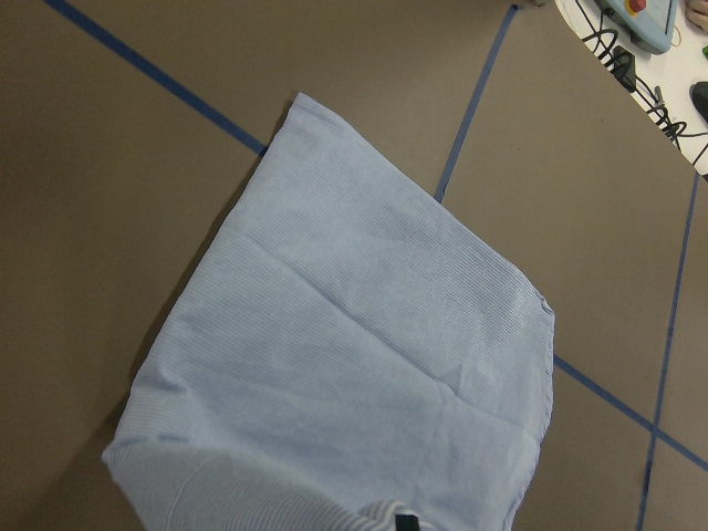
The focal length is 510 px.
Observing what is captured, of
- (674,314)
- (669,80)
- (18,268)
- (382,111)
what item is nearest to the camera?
(18,268)

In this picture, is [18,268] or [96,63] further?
[96,63]

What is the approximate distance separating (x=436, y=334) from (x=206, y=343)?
202mm

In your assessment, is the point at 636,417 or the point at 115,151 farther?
the point at 636,417

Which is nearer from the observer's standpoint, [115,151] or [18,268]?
[18,268]

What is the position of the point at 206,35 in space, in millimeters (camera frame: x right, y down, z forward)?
(-114, -179, 395)

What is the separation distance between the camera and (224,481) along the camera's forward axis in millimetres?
233

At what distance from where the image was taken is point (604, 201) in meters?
0.636

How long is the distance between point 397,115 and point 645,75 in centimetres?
70.0

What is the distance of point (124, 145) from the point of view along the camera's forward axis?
35.2 cm

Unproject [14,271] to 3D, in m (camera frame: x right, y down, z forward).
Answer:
(-0.205, 0.002, 0.309)

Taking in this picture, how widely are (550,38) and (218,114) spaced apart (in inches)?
17.55

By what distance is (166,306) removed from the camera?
35.1cm

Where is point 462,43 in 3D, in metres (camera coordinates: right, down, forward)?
(0.115, -0.238, 0.544)

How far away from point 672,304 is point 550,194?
0.257 metres

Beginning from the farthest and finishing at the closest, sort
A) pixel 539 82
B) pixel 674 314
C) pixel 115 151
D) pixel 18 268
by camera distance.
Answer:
pixel 674 314 > pixel 539 82 > pixel 115 151 > pixel 18 268

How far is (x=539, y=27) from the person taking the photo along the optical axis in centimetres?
61.6

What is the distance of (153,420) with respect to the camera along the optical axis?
326mm

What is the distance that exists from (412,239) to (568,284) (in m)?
0.222

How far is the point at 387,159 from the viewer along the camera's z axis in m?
0.468

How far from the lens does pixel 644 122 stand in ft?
2.331

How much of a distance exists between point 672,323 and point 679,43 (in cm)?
66.8

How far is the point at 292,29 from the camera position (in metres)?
0.437
